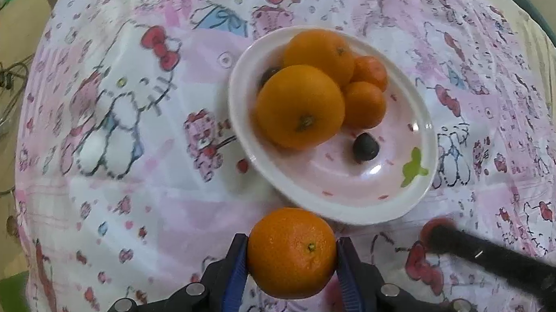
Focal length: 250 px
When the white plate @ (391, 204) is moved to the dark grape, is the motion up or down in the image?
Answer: Up
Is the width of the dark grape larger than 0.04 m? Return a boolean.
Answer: False
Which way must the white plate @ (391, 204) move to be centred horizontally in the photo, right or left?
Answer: Left
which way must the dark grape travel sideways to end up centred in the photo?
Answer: Left
